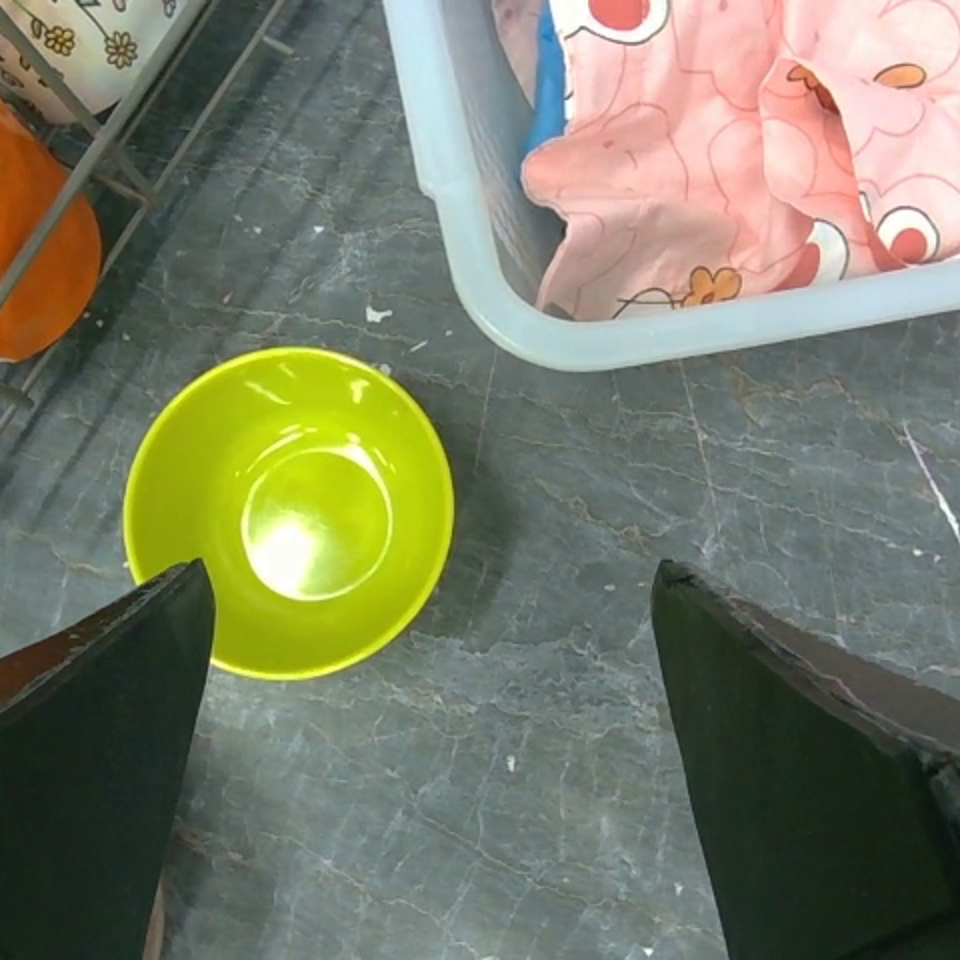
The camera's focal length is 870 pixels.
Q1. Which gripper side, left or right, should face the thin white scratch at pixel (947, 511) for a sideways push, as the camera sees it?
A1. right

Q2. If a gradient fades the image to black at its bottom edge, which of the patterned mug at pixel (99, 65) or the thin white scratch at pixel (947, 511) would be dimmed more?
A2. the thin white scratch

Q3. If the thin white scratch at pixel (947, 511) slid into the patterned mug at pixel (99, 65), which way would the patterned mug at pixel (99, 65) get knocked from the camera's view, left or right?
A3. left

